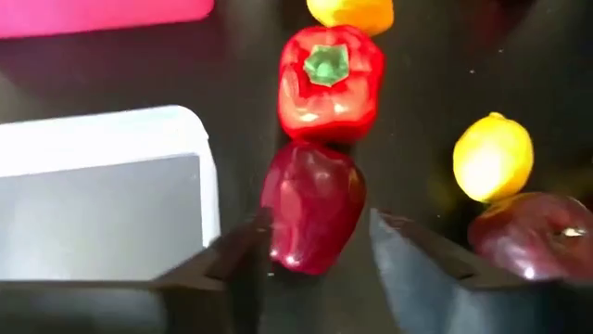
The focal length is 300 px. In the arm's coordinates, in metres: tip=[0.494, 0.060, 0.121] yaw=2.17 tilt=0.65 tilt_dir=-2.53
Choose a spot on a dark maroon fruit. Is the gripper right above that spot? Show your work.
Dark maroon fruit: at (312, 206)
Going straight down, the gripper lands at: (318, 235)
Offset right in the image ~ -0.003 m
Offset up in the image ~ 0.014 m
Image right, in the arm's axes = (cos(yaw), sin(yaw)) = (cos(2.17), sin(2.17)) = (-0.564, 0.826)
Image up, in the arm's axes = (-sin(yaw), cos(yaw)) = (-0.826, -0.564)
Move = offset right * image right + offset up * image up = -0.003 * (-0.564, 0.826) + 0.014 * (-0.826, -0.564) = (-0.010, -0.010) m
Goal = tip + move = (0.494, 0.060) + (-0.010, -0.010) = (0.484, 0.050) m
Length of the move = sqrt((-0.010)**2 + (-0.010)**2) = 0.014 m
Lined up (within 0.02 m)? 0.014 < 0.02, so yes
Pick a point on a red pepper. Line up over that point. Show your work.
Red pepper: at (331, 82)
Going straight down, the gripper lands at: (318, 235)
Offset right in the image ~ 0.009 m
Offset up in the image ~ 0.094 m
Image right, in the arm's axes = (cos(yaw), sin(yaw)) = (cos(2.17), sin(2.17)) = (-0.564, 0.826)
Image up, in the arm's axes = (-sin(yaw), cos(yaw)) = (-0.826, -0.564)
Move = offset right * image right + offset up * image up = 0.009 * (-0.564, 0.826) + 0.094 * (-0.826, -0.564) = (-0.083, -0.046) m
Goal = tip + move = (0.494, 0.060) + (-0.083, -0.046) = (0.411, 0.014) m
Length of the move = sqrt((-0.083)**2 + (-0.046)**2) = 0.095 m
Lined up to begin with (within 0.02 m)? 0.095 >= 0.02, so no
